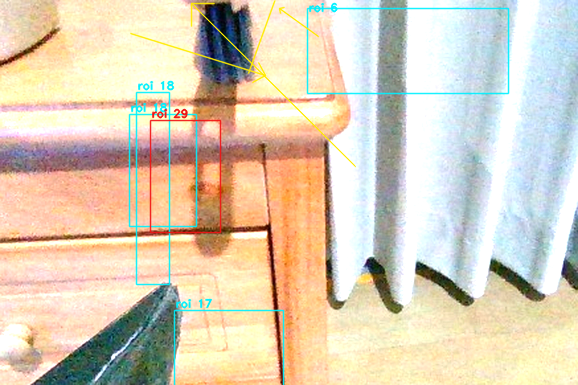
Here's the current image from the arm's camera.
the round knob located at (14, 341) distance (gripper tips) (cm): 39.9
